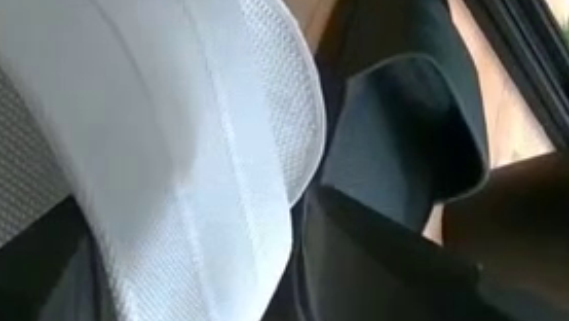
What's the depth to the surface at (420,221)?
Roughly 14.0 inches.
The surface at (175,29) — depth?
Roughly 4.8 inches.
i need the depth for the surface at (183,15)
Roughly 4.9 inches.
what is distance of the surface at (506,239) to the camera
Roughly 15.8 inches.
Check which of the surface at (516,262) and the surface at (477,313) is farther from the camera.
The surface at (516,262).
